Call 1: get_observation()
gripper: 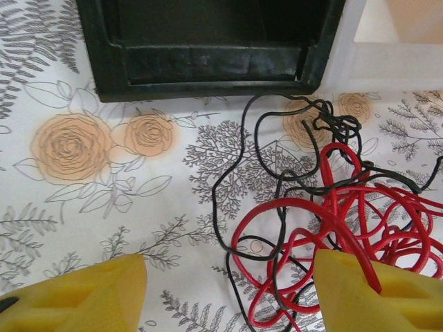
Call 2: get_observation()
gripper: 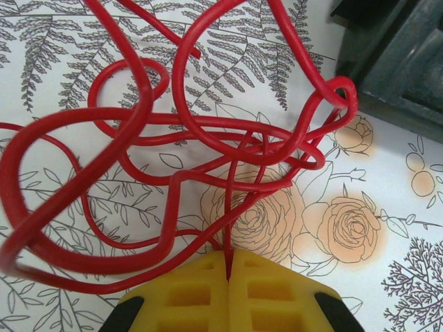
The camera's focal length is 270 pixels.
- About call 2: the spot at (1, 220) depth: 8.3 centimeters
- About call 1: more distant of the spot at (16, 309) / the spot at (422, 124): the spot at (422, 124)
